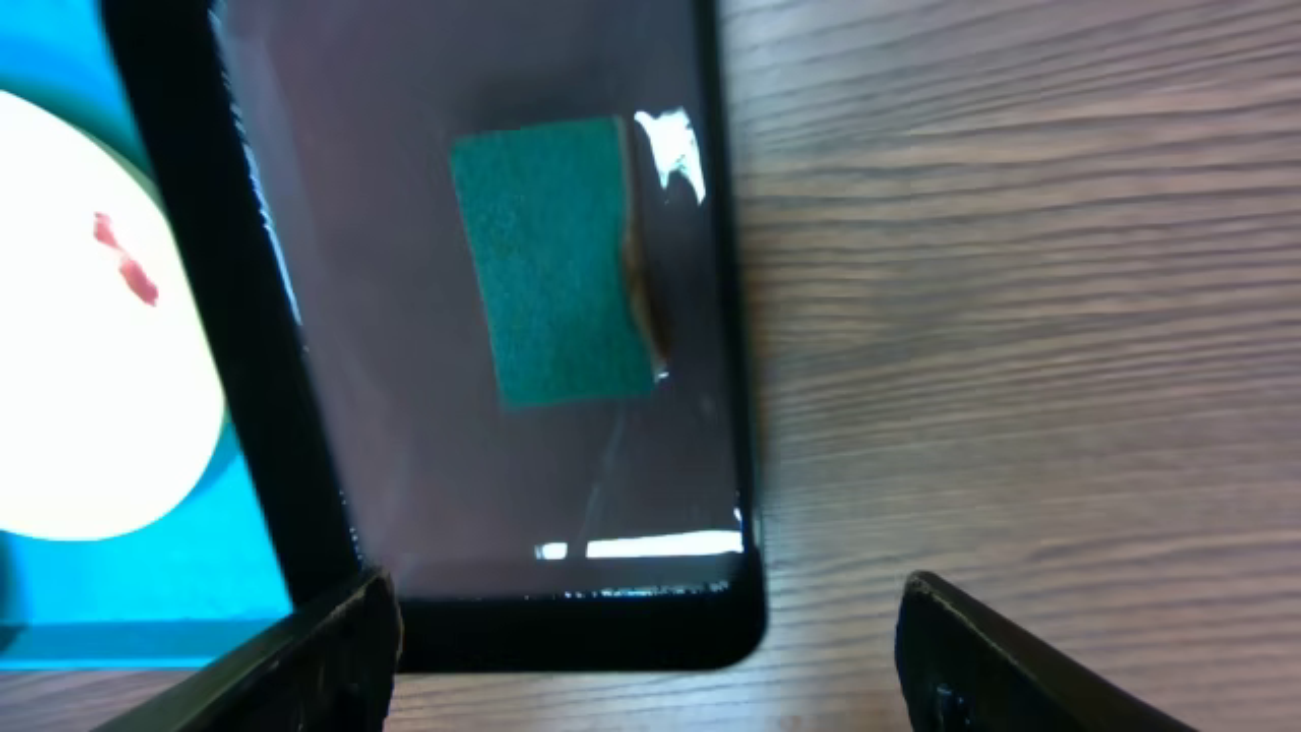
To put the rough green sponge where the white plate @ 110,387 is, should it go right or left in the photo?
left

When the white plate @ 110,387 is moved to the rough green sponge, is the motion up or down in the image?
up

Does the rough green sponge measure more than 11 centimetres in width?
No.

